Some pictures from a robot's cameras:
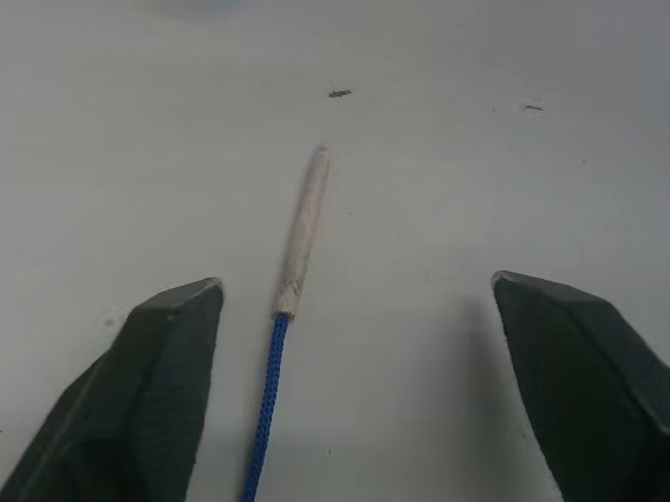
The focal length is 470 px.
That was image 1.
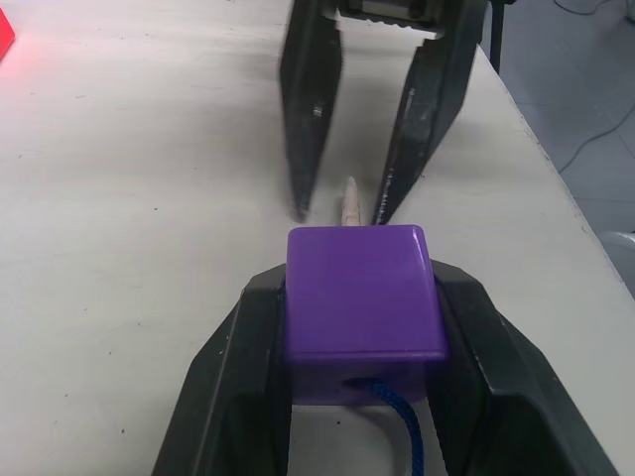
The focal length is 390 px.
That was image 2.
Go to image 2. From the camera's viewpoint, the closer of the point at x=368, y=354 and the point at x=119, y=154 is the point at x=368, y=354.
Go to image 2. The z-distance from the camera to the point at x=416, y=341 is 6.9 cm.
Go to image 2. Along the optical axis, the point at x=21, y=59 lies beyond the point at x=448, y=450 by 10.5 cm.
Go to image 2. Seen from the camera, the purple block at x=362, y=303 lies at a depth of 7.4 cm.
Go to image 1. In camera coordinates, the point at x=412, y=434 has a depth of 9.3 cm.
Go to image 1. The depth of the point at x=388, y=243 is 11.6 cm.
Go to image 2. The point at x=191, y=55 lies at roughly 18.3 cm from the camera.
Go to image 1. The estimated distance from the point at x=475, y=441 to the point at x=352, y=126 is 8.8 cm.
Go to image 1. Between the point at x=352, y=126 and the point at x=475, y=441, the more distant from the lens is the point at x=352, y=126.
